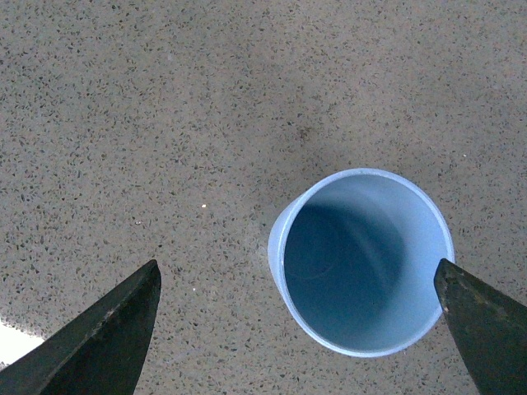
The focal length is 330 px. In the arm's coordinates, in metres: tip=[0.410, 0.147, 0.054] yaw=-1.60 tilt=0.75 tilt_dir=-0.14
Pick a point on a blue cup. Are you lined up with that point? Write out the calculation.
Blue cup: at (356, 250)
Spot straight below the gripper: (276, 272)
Gap right in the picture ≈ 0.070 m
Gap up in the picture ≈ 0.018 m
Picture right, in the arm's axes = (cos(yaw), sin(yaw)) = (cos(-1.60), sin(-1.60)) = (-0.029, -1.000)
Picture up, in the arm's axes = (-sin(yaw), cos(yaw)) = (1.000, -0.029)
Move = gap right × picture right + gap up × picture up = 0.070 × (-0.029, -1.000) + 0.018 × (1.000, -0.029) = (0.016, -0.071) m
New position = tip + move = (0.410, 0.147) + (0.016, -0.071) = (0.426, 0.076) m
Length of the move = √(0.016² + (-0.071)²) = 0.073 m
Lined up (within 0.02 m)? 0.073 ≥ 0.02, so no
